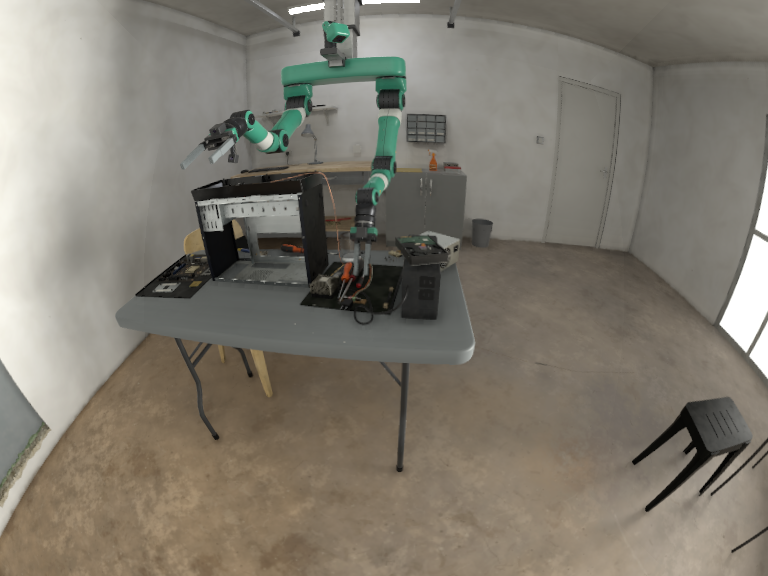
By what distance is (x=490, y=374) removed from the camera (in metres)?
1.592

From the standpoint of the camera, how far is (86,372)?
1.224 m

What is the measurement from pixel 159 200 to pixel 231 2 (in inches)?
73.18

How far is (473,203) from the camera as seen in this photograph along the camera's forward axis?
3.301m

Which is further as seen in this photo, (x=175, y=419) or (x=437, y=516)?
(x=175, y=419)

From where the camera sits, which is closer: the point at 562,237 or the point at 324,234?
the point at 324,234

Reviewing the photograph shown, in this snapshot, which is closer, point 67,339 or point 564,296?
point 67,339

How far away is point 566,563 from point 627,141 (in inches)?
163.01

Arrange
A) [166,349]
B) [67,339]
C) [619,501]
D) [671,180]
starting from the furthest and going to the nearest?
[671,180]
[166,349]
[67,339]
[619,501]

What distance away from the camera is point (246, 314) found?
821mm

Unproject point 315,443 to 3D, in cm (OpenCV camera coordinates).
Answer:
(-30.7, 69.6, 122.7)

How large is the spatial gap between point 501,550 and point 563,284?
2.341 metres

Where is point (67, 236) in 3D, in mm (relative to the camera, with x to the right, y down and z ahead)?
(-1856, -302, 1085)

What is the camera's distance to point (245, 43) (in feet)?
8.278

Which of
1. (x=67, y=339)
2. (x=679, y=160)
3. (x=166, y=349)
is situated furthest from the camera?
(x=679, y=160)

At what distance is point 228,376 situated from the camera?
156.8 cm

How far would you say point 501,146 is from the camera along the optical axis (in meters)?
2.942

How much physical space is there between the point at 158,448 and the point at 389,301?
53.94 inches

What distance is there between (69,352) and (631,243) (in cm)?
576.2

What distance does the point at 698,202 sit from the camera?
188.6 centimetres

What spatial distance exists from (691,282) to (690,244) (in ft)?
1.338

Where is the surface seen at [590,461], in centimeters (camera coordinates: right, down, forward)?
(94.8, 79.7, 102.2)

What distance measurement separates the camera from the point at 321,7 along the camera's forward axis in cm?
186.2
